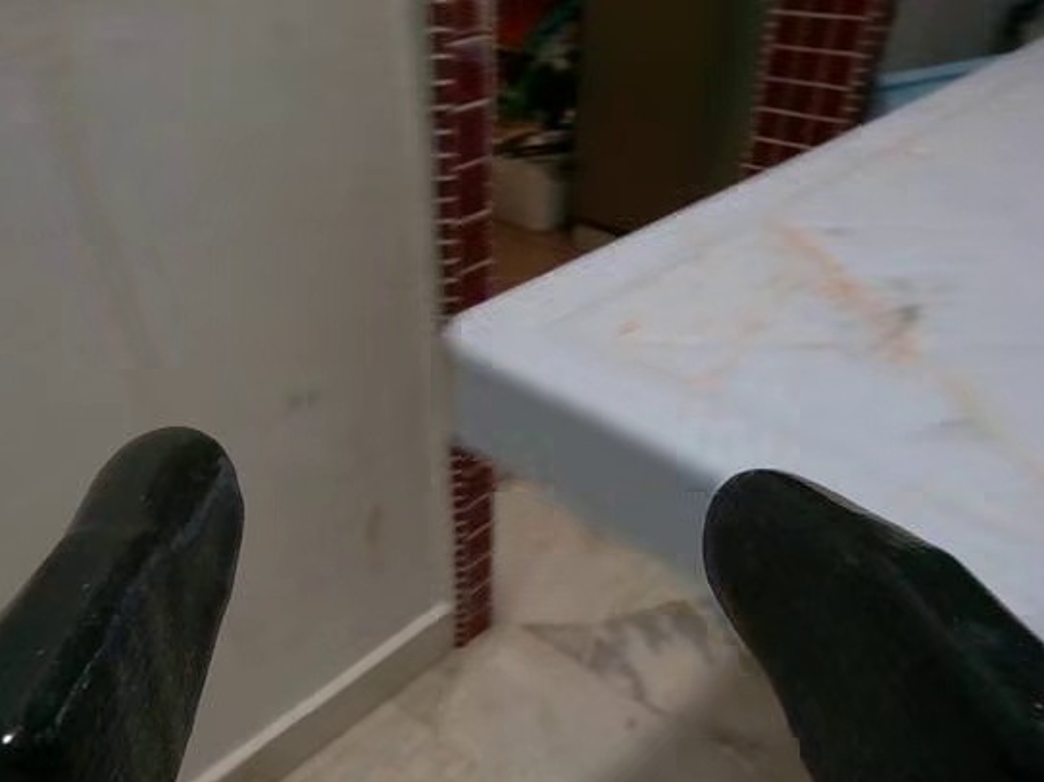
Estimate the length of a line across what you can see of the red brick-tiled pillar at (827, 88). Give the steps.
Actual size: about 16.5 cm
Endpoints: (759, 78), (866, 94)
Size in the image = sqrt((866 - 759)^2 + (94 - 78)^2) = 108 px
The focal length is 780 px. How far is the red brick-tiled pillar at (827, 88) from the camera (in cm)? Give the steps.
Distance from the camera = focal length * actual size / size in the image = 780 * 16.5 / 108 = 119.2 cm
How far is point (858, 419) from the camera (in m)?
0.223
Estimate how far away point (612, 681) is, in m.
0.969
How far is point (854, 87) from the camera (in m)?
1.177
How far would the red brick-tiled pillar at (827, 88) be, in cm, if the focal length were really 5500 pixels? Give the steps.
Distance from the camera = focal length * actual size / size in the image = 5500 * 16.5 / 108 = 840.3 cm
